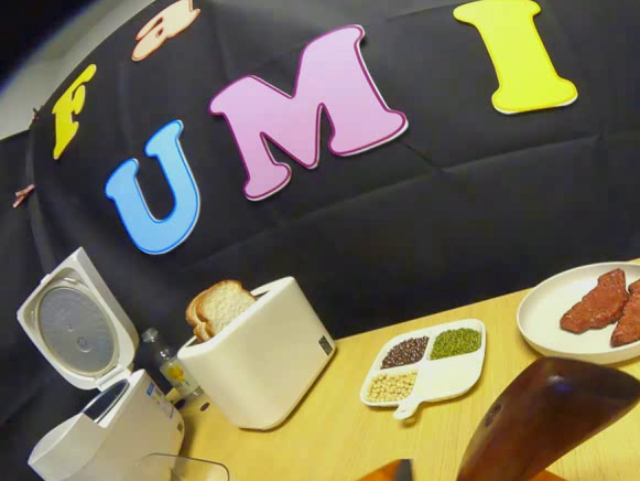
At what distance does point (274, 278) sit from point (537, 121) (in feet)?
2.00

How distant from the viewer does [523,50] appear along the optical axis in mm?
460

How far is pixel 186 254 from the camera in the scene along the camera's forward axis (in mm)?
834

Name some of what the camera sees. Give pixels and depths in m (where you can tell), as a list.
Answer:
- rice cooker (102, 442)
- white toaster (257, 365): 0.436 m
- wooden spoon (521, 437)

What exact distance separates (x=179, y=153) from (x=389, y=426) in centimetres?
76.9

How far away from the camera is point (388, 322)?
677 mm

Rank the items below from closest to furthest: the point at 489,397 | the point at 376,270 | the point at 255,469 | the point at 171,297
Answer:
the point at 489,397 → the point at 255,469 → the point at 376,270 → the point at 171,297

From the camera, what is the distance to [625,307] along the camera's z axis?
0.844ft

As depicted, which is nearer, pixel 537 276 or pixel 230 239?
pixel 537 276

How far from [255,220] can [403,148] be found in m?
0.34

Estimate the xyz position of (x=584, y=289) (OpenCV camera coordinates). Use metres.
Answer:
(0.319, 0.058, 0.337)

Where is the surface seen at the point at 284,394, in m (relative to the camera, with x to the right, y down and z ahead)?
(-0.062, 0.231, 0.446)

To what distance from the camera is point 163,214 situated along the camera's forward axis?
83.3 centimetres

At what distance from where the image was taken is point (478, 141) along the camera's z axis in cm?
53.0

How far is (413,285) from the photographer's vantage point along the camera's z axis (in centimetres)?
63.5

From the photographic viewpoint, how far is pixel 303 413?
0.43 m

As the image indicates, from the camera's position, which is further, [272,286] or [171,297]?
[171,297]

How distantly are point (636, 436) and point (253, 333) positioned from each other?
0.44 m
